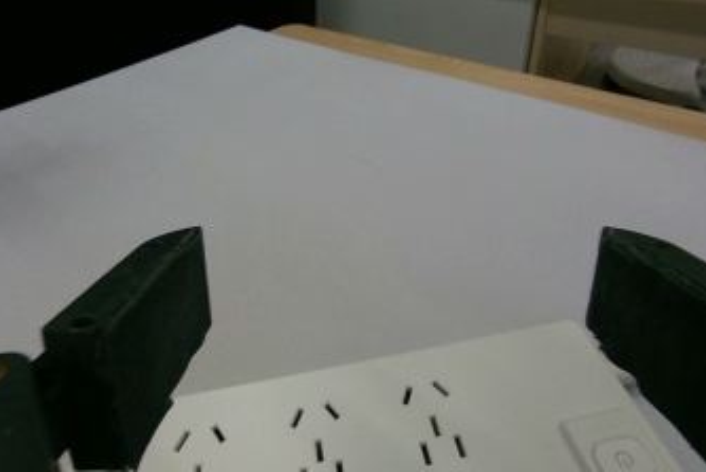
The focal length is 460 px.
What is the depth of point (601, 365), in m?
0.186
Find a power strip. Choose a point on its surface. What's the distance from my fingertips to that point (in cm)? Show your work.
Where the fingertips would meet: at (392, 244), depth ≈ 11.2 cm
Power strip: at (504, 403), depth ≈ 17.6 cm
Ahead = object depth − fingertip depth = 17.6 − 11.2 = 6.4 cm
Right of the fingertips ≈ 4.8 cm
Down from the fingertips ≈ 6.5 cm
Straight-line distance = √(ahead² + right² + down²) = √(6.4² + 4.8² + 6.5²) = 10.3 cm
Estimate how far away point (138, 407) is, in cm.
6.8
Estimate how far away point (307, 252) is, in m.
0.284
